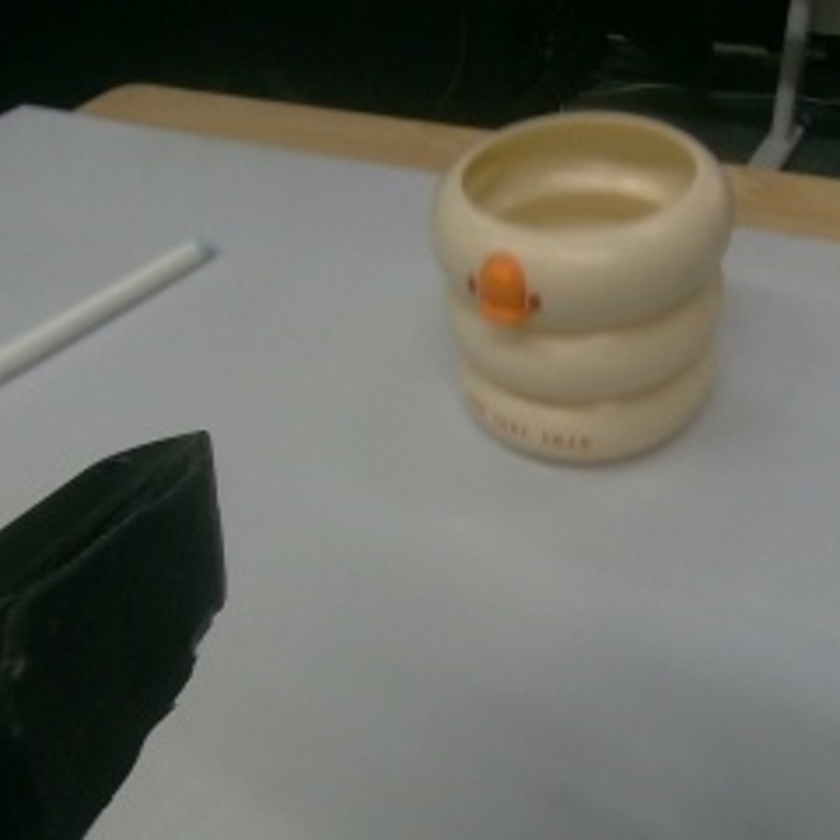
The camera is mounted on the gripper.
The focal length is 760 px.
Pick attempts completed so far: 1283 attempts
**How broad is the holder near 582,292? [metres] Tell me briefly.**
Roughly 0.090 m.

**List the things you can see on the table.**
Cream cup-like container, white pen-like stick, white covering

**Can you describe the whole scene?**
A cream cup-like container with rounded tiers and an orange duck-like beak stands on a white surface laid over a table. A white stick-like object with a bluish tip lies to the left, and a dark gripper finger reaches in from the lower left. The background beyond the table is mostly dark.

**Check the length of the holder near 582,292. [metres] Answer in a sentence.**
I'd put the holder near 582,292 at 0.129 m.

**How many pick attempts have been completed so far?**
1283 attempts

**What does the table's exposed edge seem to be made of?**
Light-coloured wood

